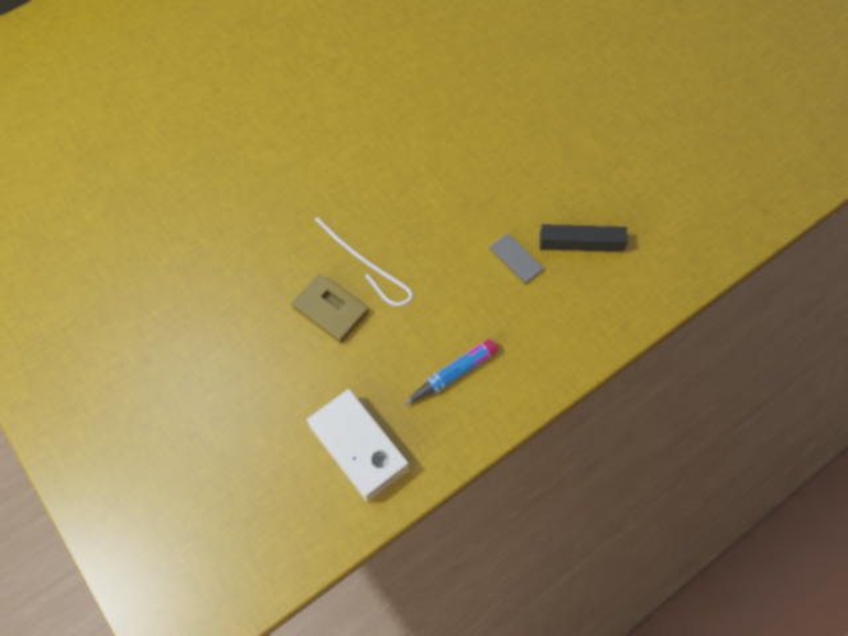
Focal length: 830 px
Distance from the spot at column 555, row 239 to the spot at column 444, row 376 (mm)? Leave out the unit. 206
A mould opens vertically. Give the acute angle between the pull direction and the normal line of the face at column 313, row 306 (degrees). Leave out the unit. 0
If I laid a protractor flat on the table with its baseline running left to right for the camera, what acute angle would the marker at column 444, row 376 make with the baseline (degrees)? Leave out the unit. 35
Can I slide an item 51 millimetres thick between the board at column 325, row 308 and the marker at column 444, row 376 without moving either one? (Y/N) Y.
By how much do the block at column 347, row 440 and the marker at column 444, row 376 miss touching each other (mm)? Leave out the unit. 38
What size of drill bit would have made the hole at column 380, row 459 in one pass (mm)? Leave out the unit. 19
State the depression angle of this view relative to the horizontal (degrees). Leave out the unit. 65
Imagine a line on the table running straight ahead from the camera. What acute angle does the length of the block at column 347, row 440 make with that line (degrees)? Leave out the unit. 37
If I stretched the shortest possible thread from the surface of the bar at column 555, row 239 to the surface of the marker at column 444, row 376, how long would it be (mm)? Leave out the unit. 131
